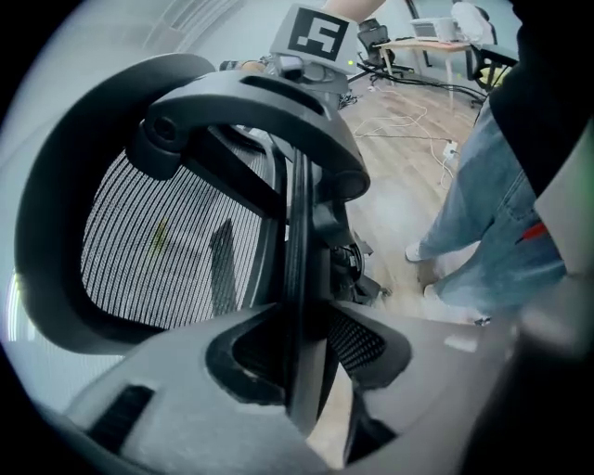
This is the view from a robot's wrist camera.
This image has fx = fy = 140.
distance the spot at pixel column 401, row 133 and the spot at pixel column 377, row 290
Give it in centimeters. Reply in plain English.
Best guess: 166.4 cm.
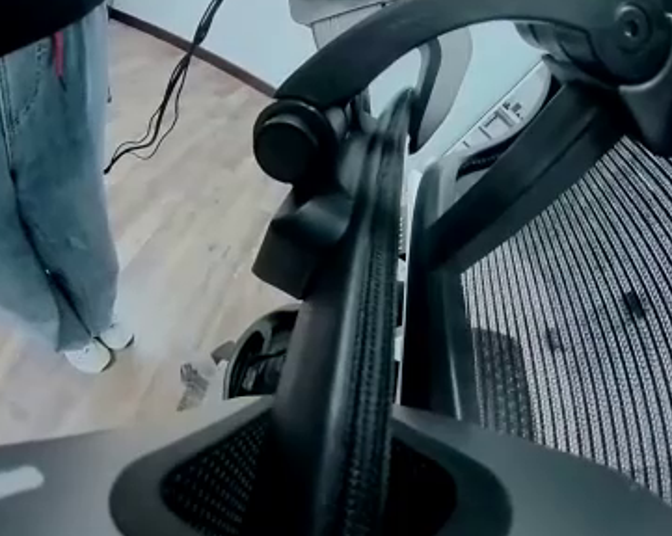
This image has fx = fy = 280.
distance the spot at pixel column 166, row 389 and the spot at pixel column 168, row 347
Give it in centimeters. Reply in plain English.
Best guess: 14.9 cm.
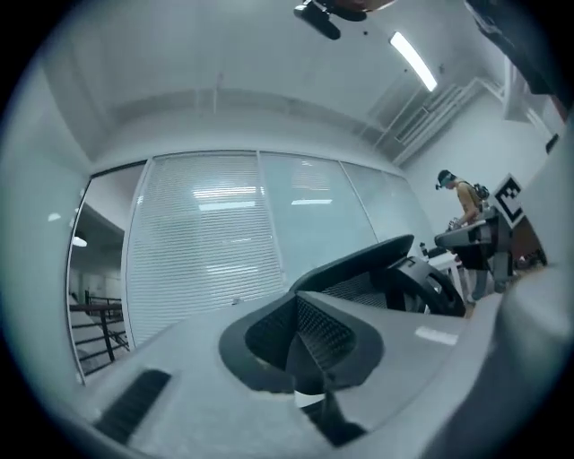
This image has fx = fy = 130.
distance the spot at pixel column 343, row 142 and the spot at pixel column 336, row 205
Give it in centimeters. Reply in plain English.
Best guess: 145.5 cm.
